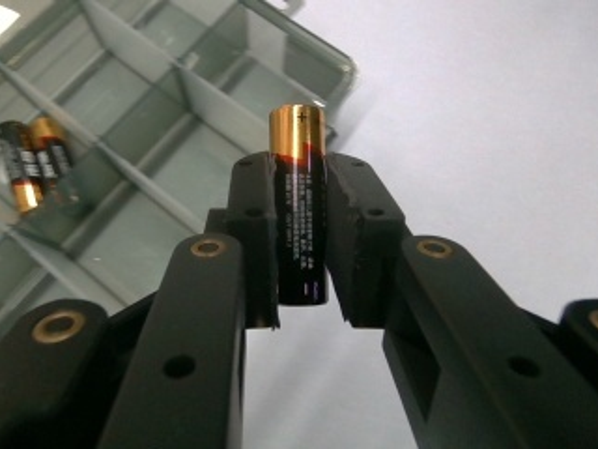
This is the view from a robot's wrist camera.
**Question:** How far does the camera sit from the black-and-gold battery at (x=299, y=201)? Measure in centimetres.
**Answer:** 10.4

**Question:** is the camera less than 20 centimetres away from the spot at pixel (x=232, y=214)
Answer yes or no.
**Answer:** Yes

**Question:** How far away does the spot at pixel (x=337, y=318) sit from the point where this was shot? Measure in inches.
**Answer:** 7.4

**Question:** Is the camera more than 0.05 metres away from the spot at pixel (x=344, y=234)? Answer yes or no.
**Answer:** Yes

